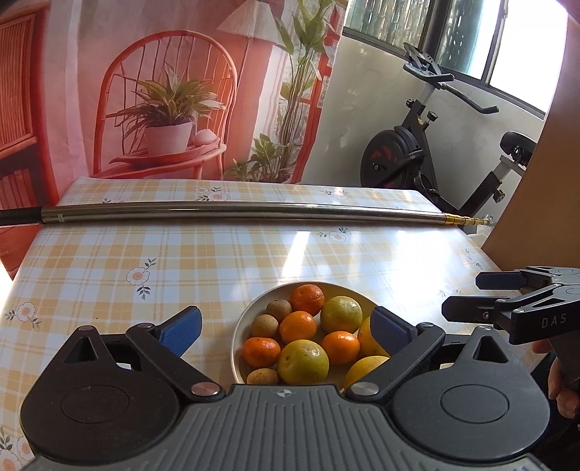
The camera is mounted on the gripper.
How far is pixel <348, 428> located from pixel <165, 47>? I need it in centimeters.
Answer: 70.2 centimeters.
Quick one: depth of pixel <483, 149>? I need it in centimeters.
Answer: 106.9 centimeters.
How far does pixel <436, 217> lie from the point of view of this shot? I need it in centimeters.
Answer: 58.1 centimeters.
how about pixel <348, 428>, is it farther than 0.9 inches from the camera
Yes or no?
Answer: Yes.
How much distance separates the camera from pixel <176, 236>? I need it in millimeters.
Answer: 383 millimeters.
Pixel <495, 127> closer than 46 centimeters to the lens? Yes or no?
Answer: No.
